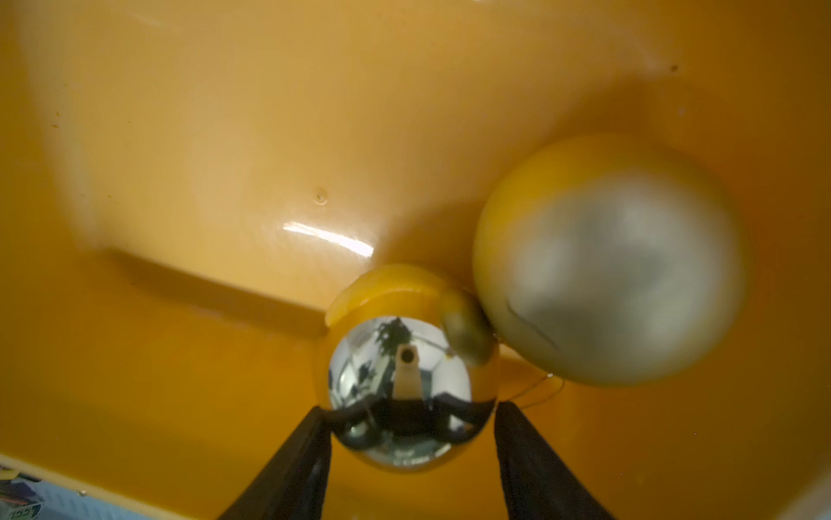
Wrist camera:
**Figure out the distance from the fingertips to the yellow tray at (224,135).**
11.7 centimeters.

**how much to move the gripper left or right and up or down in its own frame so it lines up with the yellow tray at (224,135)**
Left 7.1 centimeters / up 7.6 centimeters.

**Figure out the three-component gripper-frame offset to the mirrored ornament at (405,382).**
Left 0.2 centimeters / up 2.8 centimeters / back 1.0 centimeters.

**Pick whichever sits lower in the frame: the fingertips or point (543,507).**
Point (543,507).

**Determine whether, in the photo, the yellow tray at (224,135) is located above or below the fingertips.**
Above.

